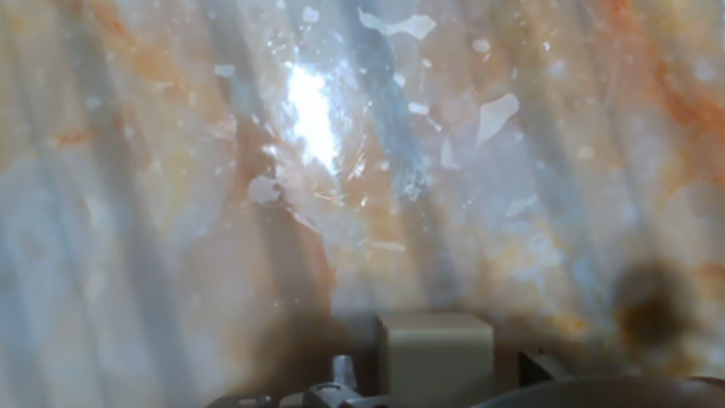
A string stretched from pixel (368, 351) to pixel (495, 200) would measure 6.3 centimeters.
The photo places pixel (79, 125) at a depth of 22.8 centimeters.
In camera coordinates, pixel (197, 144) has a depth of 23.1 centimeters.
The camera is separated from pixel (368, 351) by 23.3 centimeters.
